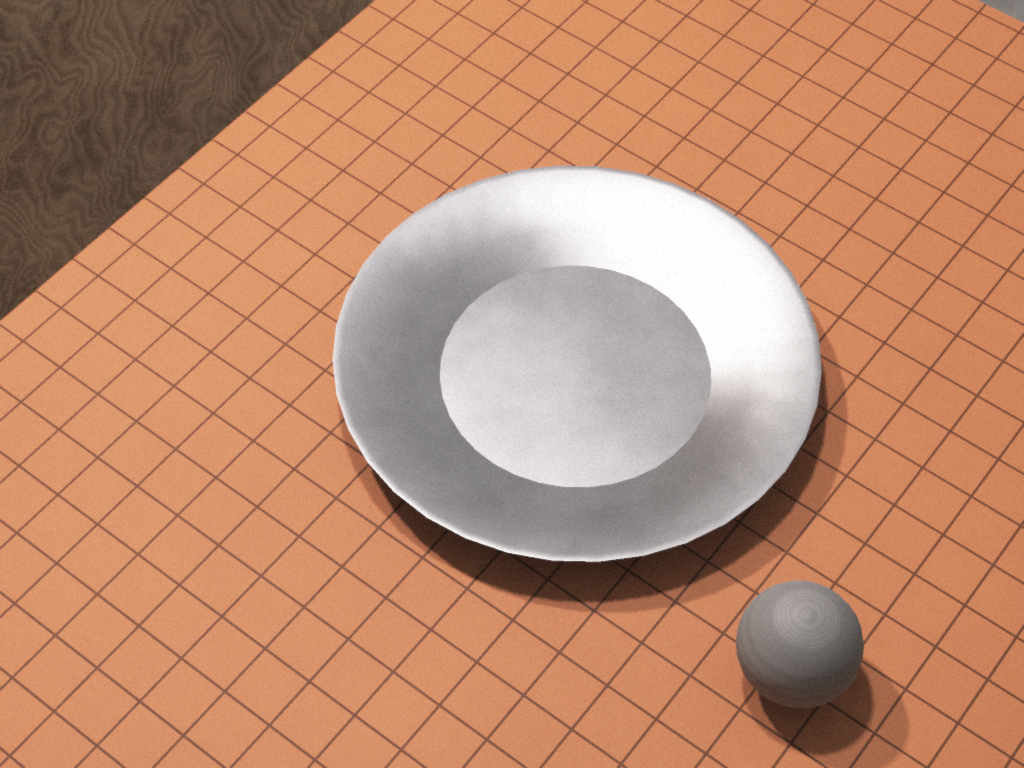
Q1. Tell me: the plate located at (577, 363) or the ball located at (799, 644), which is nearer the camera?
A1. The ball.

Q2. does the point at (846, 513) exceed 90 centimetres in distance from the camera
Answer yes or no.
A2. No.

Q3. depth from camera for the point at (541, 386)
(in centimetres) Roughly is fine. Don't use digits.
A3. Sixty-nine centimetres.

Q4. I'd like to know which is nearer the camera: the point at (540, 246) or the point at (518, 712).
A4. The point at (518, 712).

